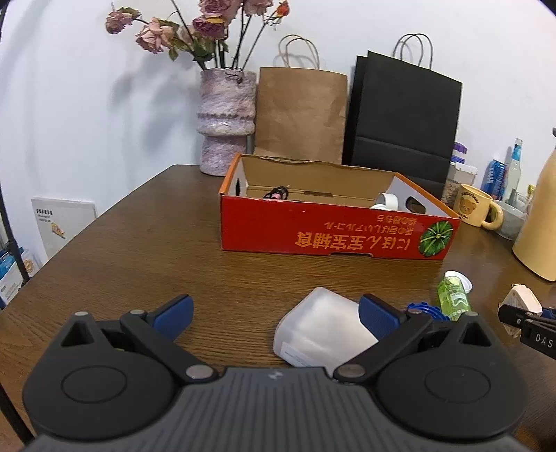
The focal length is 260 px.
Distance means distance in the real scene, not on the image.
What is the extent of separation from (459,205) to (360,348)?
552 millimetres

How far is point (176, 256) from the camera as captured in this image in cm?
28.8

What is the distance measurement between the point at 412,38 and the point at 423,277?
0.622 metres

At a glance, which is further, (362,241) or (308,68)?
(308,68)

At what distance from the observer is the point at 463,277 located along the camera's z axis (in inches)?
10.64

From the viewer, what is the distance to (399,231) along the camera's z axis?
0.306 meters

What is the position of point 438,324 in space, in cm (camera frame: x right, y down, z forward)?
(6.4, 3.7, 8.4)

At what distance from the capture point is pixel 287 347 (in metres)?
0.164

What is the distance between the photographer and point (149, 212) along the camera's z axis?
37.9 centimetres

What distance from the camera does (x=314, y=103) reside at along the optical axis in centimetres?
53.1

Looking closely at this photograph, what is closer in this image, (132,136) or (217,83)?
(217,83)

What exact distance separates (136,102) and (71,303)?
0.626m

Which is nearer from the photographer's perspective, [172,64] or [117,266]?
[117,266]

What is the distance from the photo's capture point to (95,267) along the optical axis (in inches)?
9.70

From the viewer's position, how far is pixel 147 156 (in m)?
0.670

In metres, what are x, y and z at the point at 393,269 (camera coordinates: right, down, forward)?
(0.149, 0.048, 0.306)

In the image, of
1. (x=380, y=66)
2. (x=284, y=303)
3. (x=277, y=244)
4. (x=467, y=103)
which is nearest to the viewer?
(x=284, y=303)

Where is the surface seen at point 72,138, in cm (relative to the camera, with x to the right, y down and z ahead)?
(-69.5, -32.0, 63.5)

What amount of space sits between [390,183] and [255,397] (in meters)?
0.545

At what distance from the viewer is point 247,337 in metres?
0.201

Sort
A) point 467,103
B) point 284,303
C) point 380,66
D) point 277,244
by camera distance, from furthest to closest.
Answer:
point 467,103 > point 380,66 > point 277,244 > point 284,303

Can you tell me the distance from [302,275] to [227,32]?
460 millimetres

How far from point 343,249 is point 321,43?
524mm
